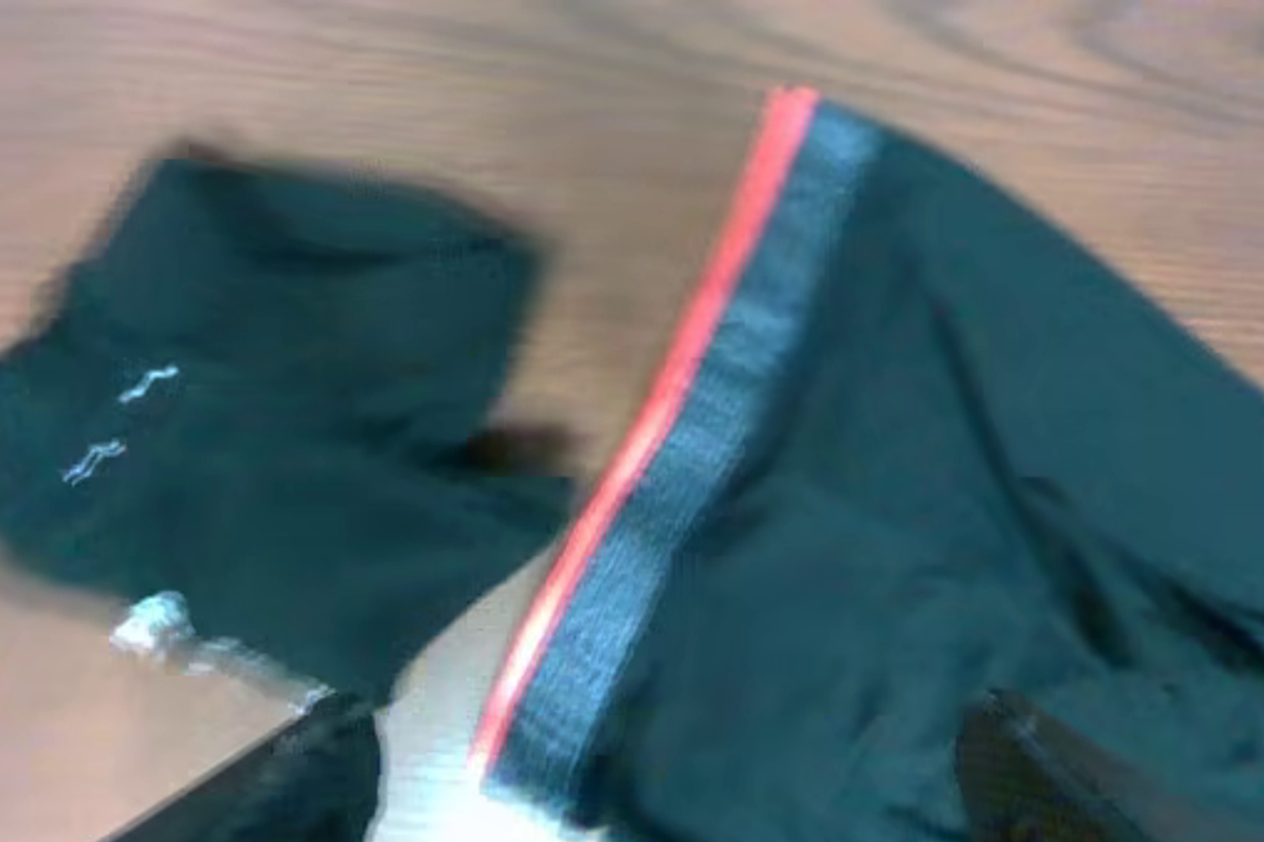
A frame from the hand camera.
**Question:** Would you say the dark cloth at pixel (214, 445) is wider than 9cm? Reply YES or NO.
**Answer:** YES

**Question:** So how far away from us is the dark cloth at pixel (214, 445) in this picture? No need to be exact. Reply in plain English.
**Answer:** The dark cloth at pixel (214, 445) is at a depth of 0.30m.

